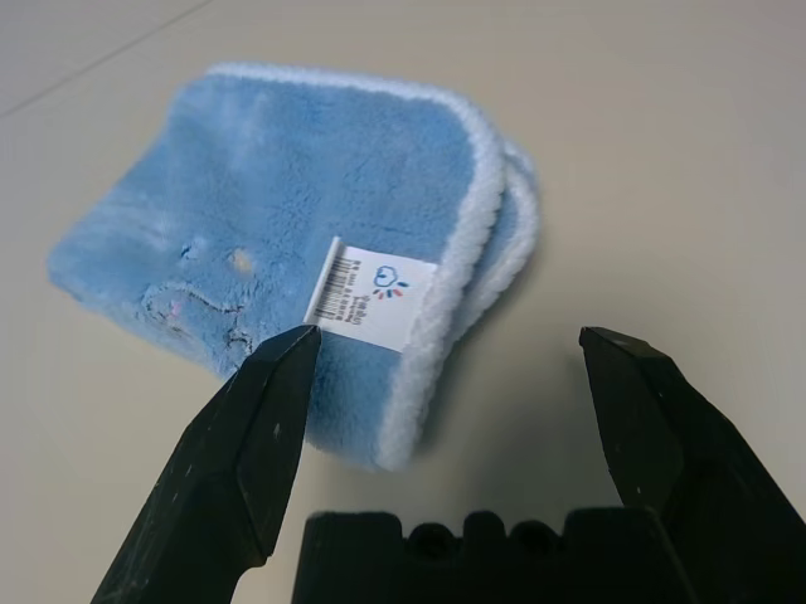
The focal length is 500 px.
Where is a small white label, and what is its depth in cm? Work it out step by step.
Position in the image: (368, 296)
Endpoints: (356, 339), (381, 253)
Span in the image = sqrt((381 - 356)**2 + (339 - 253)**2) = 90 px
Actual span ~ 2.6 cm
Distance = focal length * actual span / span in the image = 500 * 2.6 / 90 = 14.4 cm
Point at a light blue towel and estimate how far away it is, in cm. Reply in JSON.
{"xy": [315, 166], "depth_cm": 16.4}
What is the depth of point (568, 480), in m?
0.141
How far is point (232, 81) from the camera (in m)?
0.201
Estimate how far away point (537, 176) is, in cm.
20.5
